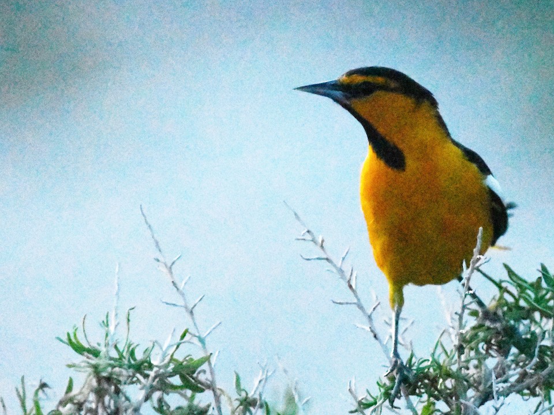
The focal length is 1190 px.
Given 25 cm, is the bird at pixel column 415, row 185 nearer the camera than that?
nope
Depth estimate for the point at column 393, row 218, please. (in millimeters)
555 mm or so.
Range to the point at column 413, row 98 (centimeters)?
About 57.9 cm from the camera.
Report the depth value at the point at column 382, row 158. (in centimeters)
I'd estimate 56.7 cm.
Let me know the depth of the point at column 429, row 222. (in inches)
Close to 21.7 in.
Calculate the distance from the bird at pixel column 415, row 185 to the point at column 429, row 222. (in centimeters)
They're about 1.9 cm apart.
